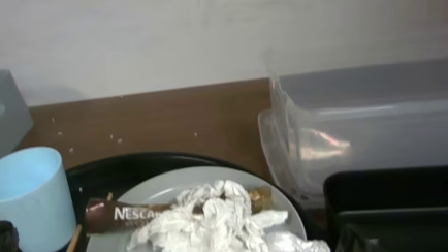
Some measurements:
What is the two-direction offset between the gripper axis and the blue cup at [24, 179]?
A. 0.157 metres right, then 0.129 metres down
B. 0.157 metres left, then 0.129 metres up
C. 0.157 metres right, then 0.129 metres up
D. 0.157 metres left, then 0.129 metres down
D.

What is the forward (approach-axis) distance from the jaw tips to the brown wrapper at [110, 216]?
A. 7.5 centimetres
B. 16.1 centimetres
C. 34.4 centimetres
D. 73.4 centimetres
B.

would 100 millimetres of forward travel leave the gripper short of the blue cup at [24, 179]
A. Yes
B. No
A.

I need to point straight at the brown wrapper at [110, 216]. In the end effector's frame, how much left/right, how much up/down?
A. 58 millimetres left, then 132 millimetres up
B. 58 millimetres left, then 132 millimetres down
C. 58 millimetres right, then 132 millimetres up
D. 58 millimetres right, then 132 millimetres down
B.

